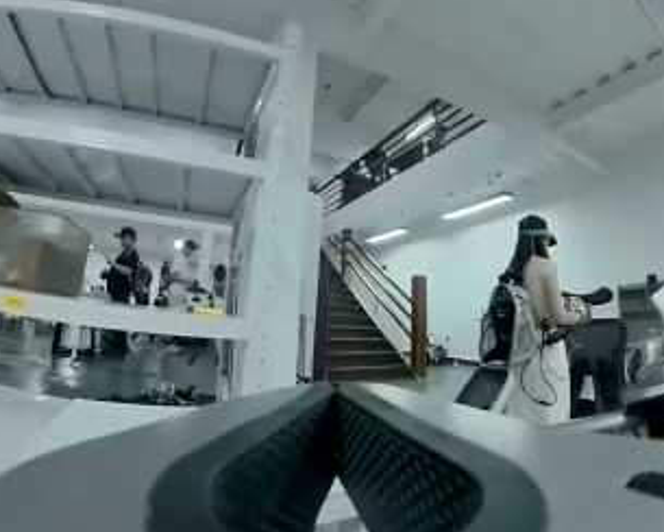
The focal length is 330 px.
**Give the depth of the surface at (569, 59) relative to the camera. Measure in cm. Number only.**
188.6

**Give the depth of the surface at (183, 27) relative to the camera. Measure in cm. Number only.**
78.7

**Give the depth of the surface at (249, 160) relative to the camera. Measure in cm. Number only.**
83.8

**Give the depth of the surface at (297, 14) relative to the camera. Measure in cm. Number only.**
154.8

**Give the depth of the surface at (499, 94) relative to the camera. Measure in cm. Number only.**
224.9

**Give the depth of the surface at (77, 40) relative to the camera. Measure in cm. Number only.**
78.3

